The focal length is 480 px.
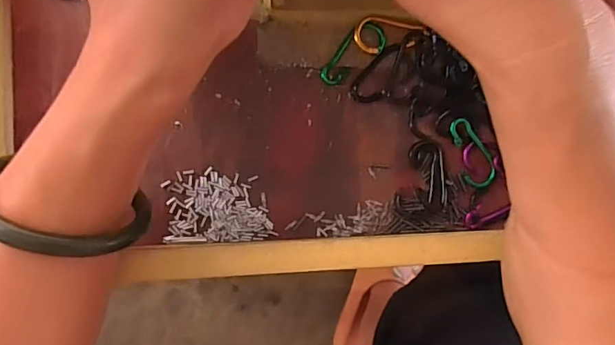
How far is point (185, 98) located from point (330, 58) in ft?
0.380

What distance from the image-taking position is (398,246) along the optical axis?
0.839 feet

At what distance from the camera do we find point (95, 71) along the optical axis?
187 mm

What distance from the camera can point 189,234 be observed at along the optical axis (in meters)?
0.270

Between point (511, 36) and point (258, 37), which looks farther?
point (258, 37)

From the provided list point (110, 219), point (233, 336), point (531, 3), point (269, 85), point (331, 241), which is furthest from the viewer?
point (233, 336)

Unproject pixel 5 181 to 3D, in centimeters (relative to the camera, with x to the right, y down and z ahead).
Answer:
(-11.6, 0.3, 18.9)

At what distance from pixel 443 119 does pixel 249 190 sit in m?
0.123

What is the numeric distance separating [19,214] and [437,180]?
21.0 centimetres

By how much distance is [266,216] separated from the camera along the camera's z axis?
0.903 feet

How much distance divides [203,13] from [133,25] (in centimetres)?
2.7

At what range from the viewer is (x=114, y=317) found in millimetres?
756

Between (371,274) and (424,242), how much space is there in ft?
1.666

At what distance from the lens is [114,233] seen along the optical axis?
0.207 meters

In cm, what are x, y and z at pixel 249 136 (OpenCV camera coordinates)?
(-3.3, -2.0, 27.9)

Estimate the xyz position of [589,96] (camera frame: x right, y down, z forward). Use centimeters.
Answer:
(10.2, -2.7, 17.3)

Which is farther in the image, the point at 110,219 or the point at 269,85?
the point at 269,85

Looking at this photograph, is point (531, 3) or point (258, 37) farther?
point (258, 37)

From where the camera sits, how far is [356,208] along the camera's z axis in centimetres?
28.2

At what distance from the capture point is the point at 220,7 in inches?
7.84

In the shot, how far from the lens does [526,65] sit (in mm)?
168

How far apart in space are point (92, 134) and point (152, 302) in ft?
2.139

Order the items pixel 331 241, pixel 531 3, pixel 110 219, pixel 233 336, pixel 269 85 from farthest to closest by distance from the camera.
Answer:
pixel 233 336 > pixel 269 85 > pixel 331 241 > pixel 110 219 > pixel 531 3
